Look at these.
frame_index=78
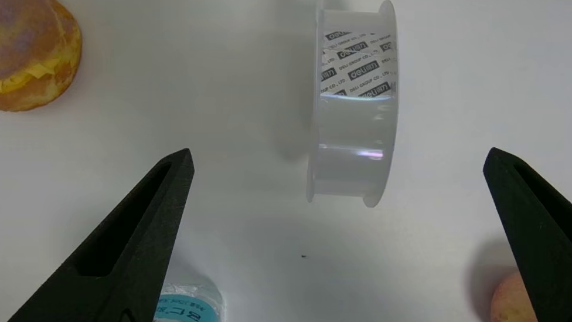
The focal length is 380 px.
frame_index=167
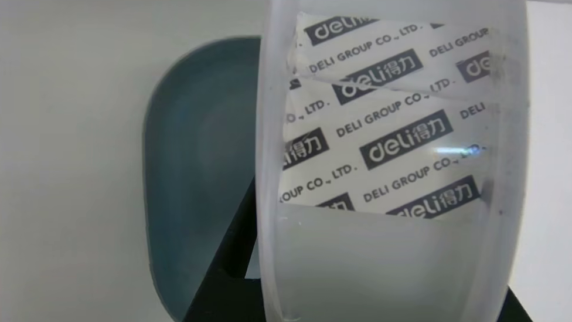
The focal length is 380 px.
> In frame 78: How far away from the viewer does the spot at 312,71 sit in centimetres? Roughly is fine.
The depth is 26 centimeters.
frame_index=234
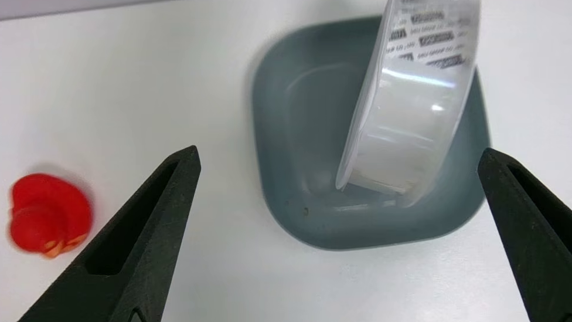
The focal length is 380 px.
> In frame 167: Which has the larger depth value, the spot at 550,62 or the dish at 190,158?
Farther: the spot at 550,62
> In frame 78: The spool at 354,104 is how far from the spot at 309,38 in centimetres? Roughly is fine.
About 12 centimeters apart.
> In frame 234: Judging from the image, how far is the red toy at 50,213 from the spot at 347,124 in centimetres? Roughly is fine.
Around 19 centimeters.
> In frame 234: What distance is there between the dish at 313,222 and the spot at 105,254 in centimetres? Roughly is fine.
My estimate is 17 centimeters.
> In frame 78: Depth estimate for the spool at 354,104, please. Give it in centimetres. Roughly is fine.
Estimated at 16 centimeters.
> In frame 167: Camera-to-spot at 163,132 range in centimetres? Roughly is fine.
Roughly 18 centimeters from the viewpoint.
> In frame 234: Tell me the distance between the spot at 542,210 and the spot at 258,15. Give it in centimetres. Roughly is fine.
Around 23 centimeters.
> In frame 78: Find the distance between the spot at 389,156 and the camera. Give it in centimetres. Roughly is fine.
Roughly 16 centimeters.
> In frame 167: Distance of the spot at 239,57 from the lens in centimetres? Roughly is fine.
19 centimeters from the camera.
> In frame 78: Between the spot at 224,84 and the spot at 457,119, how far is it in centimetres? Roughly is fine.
My estimate is 16 centimeters.
